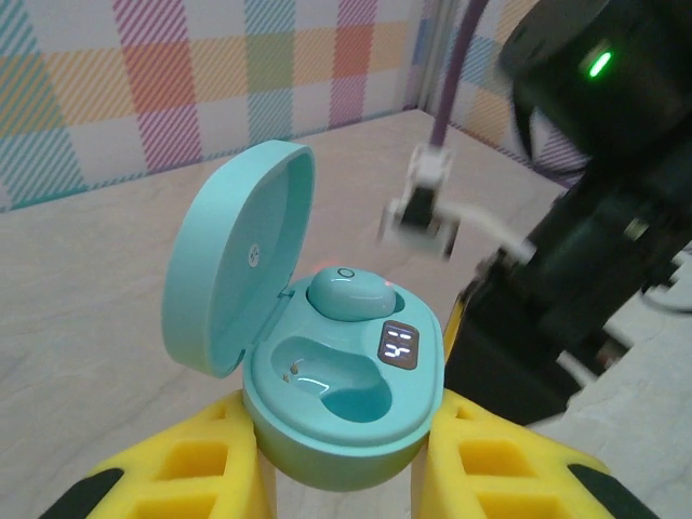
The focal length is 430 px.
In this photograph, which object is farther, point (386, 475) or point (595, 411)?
point (595, 411)

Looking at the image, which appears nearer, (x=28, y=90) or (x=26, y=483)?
(x=26, y=483)

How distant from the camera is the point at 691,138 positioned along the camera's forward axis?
7.06 inches

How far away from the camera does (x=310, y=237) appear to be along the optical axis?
1.801 ft

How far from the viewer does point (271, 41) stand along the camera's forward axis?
655 mm

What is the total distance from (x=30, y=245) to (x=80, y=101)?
0.193 m

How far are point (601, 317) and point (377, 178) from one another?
1.672 feet

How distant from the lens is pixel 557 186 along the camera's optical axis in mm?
733

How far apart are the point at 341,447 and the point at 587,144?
175 mm

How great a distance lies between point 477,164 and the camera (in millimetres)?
754

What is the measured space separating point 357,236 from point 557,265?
14.74 inches

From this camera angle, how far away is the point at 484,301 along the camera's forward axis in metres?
0.198

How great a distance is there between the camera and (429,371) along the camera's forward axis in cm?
8.6

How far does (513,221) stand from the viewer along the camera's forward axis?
0.633 metres

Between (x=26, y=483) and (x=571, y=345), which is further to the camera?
(x=26, y=483)

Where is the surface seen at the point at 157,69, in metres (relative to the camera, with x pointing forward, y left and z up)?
(0.569, 0.247, 0.258)

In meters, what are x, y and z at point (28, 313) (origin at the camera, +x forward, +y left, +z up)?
(0.413, 0.306, -0.051)

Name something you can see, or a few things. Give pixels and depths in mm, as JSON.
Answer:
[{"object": "teal charging case", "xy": [344, 406], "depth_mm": 84}]
